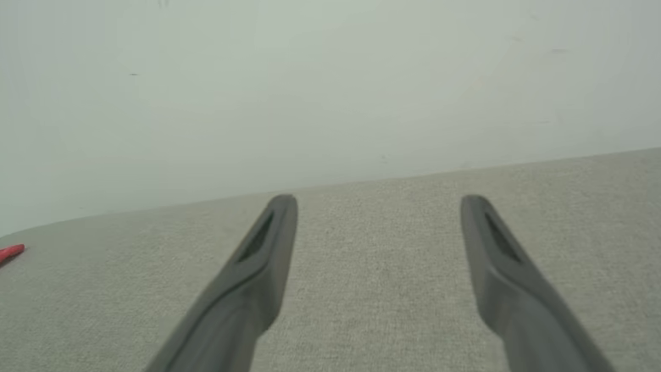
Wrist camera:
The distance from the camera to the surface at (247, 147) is 73.4 centimetres.
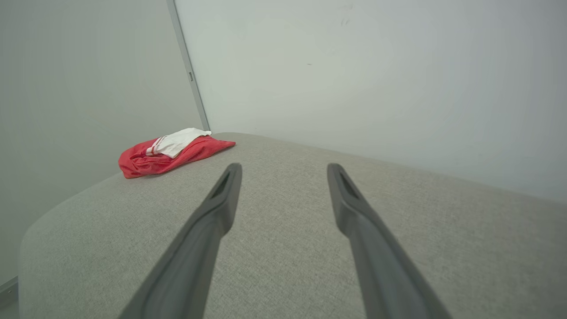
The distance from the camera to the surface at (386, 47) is 48.0 centimetres.
